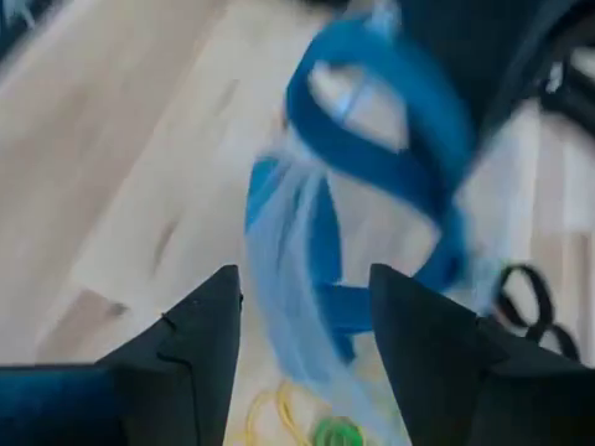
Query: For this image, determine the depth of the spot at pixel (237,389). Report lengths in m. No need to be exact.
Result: 0.25 meters
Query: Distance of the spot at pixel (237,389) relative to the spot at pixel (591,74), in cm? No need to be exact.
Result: 58 centimeters
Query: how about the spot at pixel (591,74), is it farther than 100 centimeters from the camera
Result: no
